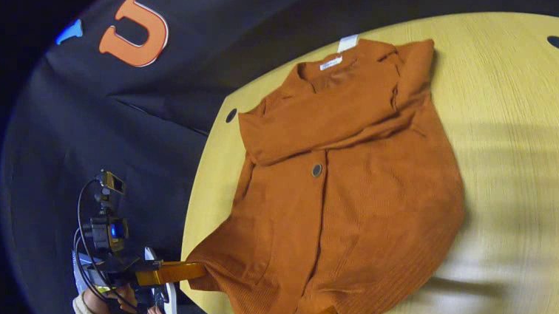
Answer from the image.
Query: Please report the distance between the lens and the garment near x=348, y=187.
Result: 11.9in.
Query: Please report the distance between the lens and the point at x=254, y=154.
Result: 19.0in.
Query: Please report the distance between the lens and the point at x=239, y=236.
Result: 17.1in.
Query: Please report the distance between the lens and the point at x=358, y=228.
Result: 10.3in.
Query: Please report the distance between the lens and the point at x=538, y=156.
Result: 5.6in.
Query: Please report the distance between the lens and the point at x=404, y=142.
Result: 10.8in.
